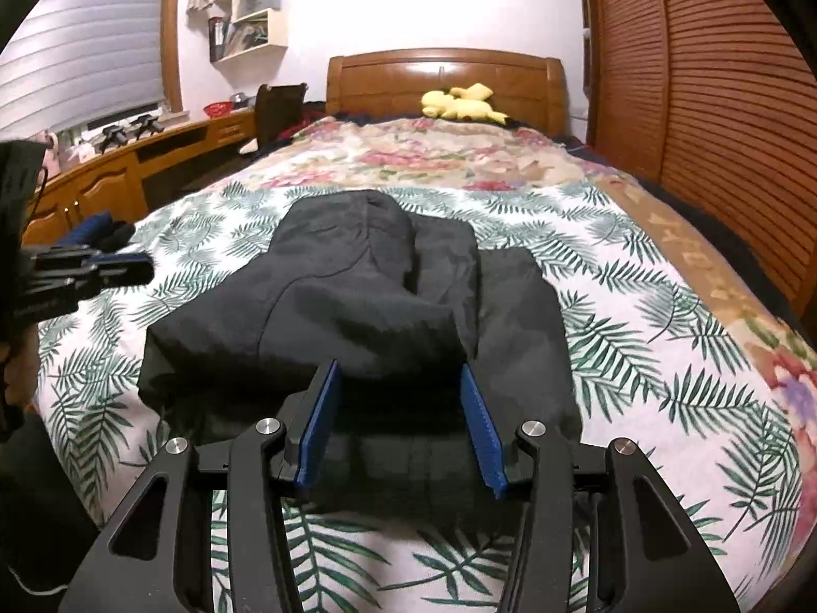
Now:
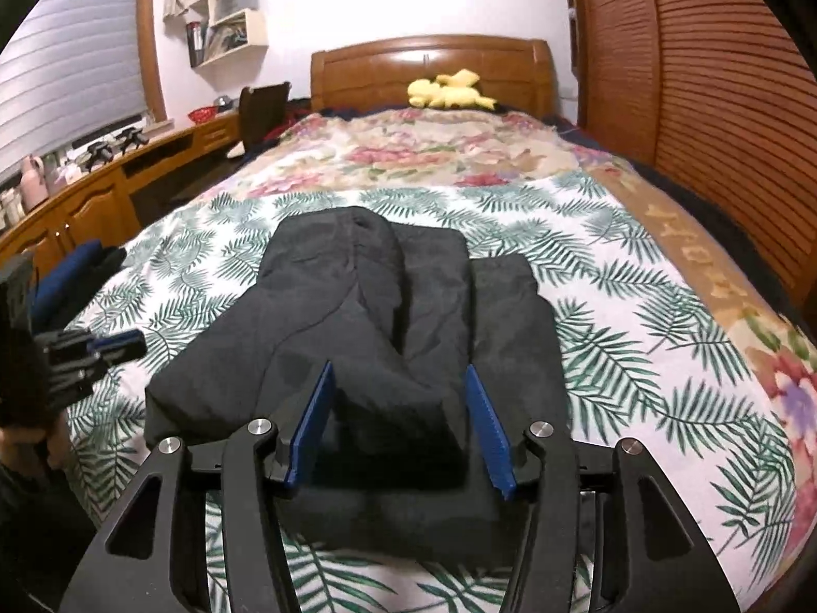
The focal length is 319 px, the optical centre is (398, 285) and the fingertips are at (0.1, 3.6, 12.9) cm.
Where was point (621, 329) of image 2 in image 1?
[622, 320]
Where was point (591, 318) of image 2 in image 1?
[592, 308]
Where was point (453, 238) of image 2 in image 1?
[462, 227]
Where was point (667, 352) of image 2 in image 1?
[667, 342]
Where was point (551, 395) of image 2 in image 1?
[554, 373]
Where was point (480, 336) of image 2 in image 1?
[486, 309]
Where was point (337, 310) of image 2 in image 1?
[349, 269]
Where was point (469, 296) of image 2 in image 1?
[476, 275]
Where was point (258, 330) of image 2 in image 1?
[269, 283]
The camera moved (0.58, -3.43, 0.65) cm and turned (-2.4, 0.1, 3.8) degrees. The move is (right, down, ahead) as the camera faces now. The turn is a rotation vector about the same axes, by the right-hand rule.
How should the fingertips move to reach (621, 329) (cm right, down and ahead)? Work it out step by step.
Same point in image 1: (622, 320)
Lens distortion: too large to triangulate
Estimated depth ~ 25.4 cm
Right of the camera ~ 21.8 cm
Down from the camera ~ 4.3 cm
Offset = (right, down, depth) - fingertips = (21.8, 4.3, 25.4) - (0.1, 3.6, 12.9) = (21.7, 0.7, 12.5) cm
Is that point where the fingertips would close? no
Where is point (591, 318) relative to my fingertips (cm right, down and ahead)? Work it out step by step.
Same point in image 1: (592, 308)
Lens distortion: too large to triangulate
Estimated depth ~ 28.0 cm
Right of the camera ~ 19.5 cm
Down from the camera ~ 3.4 cm
Offset = (right, down, depth) - fingertips = (19.5, 3.4, 28.0) - (0.1, 3.6, 12.9) = (19.4, -0.2, 15.1) cm
Is that point where the fingertips would close? no
